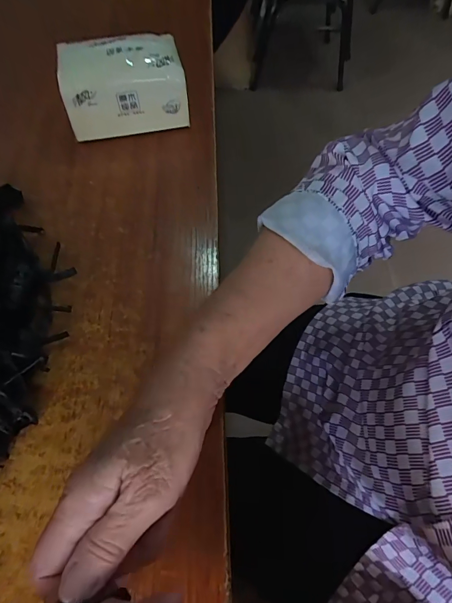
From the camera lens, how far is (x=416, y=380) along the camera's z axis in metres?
0.293

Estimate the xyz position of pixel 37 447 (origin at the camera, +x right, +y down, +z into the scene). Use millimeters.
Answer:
(-140, 108, 279)

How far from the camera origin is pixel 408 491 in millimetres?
279

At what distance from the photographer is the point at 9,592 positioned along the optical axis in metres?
0.237

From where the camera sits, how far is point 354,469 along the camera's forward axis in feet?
1.067

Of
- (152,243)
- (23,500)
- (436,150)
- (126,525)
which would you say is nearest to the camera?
(126,525)

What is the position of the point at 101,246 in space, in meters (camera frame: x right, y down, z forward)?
(-0.123, -0.054, 0.374)

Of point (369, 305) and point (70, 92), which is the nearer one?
point (70, 92)

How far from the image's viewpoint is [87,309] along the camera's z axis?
1.111 feet

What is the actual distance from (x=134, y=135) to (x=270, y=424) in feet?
1.343

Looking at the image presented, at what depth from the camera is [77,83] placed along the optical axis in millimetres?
392

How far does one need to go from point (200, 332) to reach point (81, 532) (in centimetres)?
11.7

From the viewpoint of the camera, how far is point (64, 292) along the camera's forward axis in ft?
1.128

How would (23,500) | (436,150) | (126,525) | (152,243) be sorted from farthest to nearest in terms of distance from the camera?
(152,243), (23,500), (436,150), (126,525)

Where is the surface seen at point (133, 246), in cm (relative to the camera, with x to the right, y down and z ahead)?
(-9.2, -5.5, 37.4)

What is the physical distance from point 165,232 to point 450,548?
1.113 feet

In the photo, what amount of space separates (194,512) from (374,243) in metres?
0.235

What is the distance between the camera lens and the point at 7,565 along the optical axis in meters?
0.244

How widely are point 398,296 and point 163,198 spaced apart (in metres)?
0.287

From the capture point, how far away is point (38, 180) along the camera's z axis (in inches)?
16.31

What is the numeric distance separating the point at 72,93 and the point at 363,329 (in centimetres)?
39.6

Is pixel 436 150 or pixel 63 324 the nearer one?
pixel 436 150
